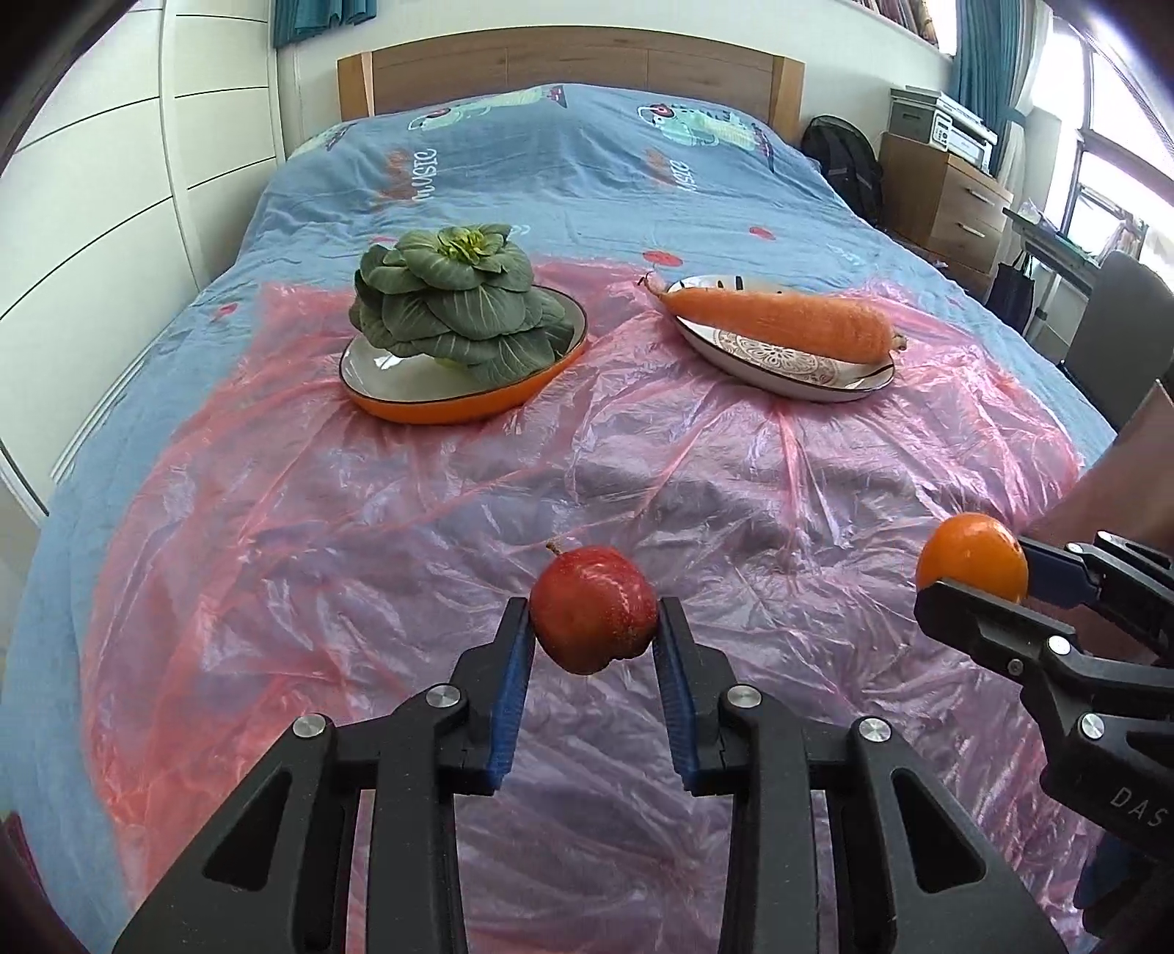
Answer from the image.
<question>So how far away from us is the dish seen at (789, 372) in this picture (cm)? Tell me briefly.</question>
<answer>The distance from the camera to the dish seen at (789, 372) is 27.0 centimetres.</answer>
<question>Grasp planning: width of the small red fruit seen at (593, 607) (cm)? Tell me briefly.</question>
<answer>The small red fruit seen at (593, 607) is roughly 3.1 centimetres across.</answer>
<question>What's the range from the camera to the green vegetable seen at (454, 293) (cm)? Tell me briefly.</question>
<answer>The green vegetable seen at (454, 293) has a depth from the camera of 23.1 centimetres.</answer>
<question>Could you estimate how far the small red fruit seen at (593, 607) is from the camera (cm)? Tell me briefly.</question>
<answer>The depth of the small red fruit seen at (593, 607) is 10.2 centimetres.</answer>
